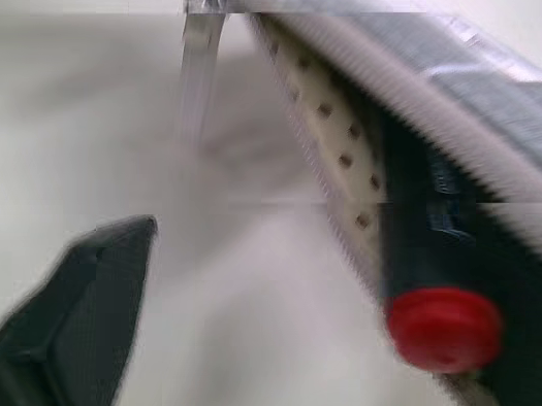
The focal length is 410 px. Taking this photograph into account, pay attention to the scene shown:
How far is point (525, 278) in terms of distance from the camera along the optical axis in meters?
0.07

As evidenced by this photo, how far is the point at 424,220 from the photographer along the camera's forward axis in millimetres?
79

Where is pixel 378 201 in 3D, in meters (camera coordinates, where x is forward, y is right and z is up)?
(0.091, 0.024, 0.000)

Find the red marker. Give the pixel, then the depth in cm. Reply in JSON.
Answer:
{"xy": [444, 329], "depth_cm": 6.6}

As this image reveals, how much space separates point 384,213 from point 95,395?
2.53 inches

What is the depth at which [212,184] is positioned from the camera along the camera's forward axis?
6.55 inches

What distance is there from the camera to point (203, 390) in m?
0.13

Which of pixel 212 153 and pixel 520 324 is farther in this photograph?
pixel 212 153

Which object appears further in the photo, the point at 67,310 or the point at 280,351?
the point at 280,351

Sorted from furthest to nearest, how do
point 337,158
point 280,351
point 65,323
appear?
point 280,351
point 337,158
point 65,323

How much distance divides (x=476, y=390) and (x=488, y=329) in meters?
0.02

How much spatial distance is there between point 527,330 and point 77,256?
75 millimetres

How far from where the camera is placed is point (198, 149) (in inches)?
6.70

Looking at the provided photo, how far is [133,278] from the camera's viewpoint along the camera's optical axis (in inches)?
3.44

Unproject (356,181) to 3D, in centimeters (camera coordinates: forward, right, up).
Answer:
(9.2, 1.9, 0.5)

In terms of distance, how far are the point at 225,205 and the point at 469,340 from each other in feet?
0.37

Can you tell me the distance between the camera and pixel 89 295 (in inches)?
2.56

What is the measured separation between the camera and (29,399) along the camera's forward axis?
0.06 meters
